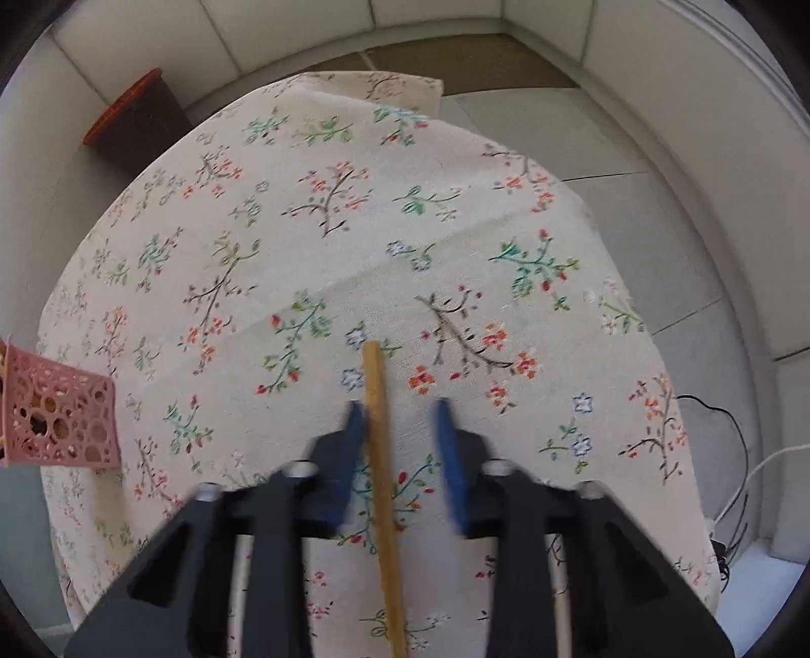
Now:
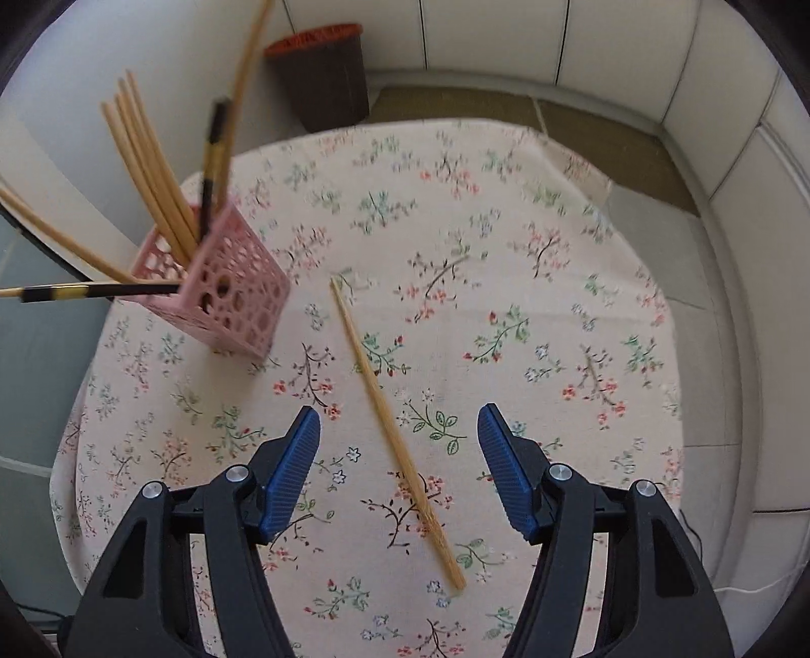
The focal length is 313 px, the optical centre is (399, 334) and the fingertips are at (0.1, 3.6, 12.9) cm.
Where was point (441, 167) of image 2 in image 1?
[202, 172]
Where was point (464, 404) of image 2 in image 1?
[280, 454]
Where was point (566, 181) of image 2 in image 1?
[348, 99]
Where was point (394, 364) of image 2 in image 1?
[199, 432]
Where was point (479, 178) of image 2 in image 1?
[241, 159]
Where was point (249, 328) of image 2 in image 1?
[86, 447]
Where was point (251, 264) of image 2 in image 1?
[56, 388]
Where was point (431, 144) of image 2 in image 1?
[193, 152]
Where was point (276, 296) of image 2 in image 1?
[101, 401]
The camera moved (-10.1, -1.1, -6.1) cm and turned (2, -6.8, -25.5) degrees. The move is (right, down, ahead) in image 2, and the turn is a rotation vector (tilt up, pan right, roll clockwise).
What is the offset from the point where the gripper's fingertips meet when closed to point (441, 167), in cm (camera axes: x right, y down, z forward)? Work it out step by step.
Same point in image 1: (202, 172)
Lens distortion: too large to triangulate
Depth ~ 25.9 cm
Right of the camera ~ 3.9 cm
Down from the camera ~ -15.5 cm
Offset = (right, down, depth) - fingertips = (3.9, -15.5, 25.9) - (0.1, 3.6, 12.9) = (3.8, -19.1, 13.0) cm
Between the fingers? no
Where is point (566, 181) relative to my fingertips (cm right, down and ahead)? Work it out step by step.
Same point in image 1: (348, 99)
Lens distortion: too large to triangulate
Depth ~ 23.7 cm
Right of the camera ~ 15.6 cm
Down from the camera ~ -14.3 cm
Offset = (right, down, depth) - fingertips = (15.6, -14.3, 23.7) - (0.1, 3.6, 12.9) = (15.5, -17.9, 10.8) cm
Between the fingers? no
